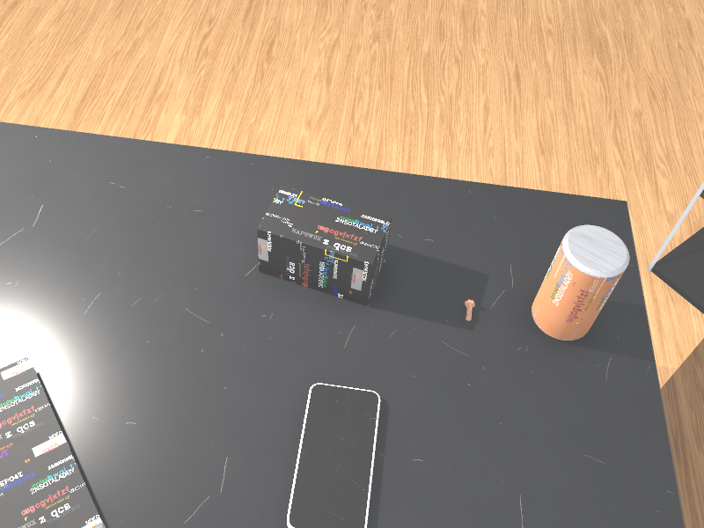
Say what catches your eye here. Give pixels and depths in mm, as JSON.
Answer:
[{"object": "box", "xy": [323, 245], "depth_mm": 751}]

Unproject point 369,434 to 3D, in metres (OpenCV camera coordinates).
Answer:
(0.016, 0.163, 0.698)

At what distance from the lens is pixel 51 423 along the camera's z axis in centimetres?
67.3

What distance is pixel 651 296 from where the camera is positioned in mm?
1822

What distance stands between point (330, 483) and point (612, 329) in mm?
360

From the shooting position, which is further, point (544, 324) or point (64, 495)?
point (544, 324)

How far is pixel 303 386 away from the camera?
2.407 ft

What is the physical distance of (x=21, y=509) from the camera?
0.62 metres

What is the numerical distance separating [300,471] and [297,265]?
221 millimetres

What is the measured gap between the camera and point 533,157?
2.10m

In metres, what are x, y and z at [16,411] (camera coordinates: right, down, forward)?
(-0.312, 0.137, 0.678)

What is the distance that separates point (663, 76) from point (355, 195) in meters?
1.88

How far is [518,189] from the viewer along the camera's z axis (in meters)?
0.93

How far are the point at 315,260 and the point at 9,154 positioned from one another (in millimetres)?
427

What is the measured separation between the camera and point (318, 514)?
648 millimetres

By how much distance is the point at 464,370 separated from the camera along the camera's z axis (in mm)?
759

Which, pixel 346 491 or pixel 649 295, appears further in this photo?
pixel 649 295

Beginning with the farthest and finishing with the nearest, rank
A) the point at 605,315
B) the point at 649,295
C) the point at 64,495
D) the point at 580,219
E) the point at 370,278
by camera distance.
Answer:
the point at 649,295, the point at 580,219, the point at 605,315, the point at 370,278, the point at 64,495
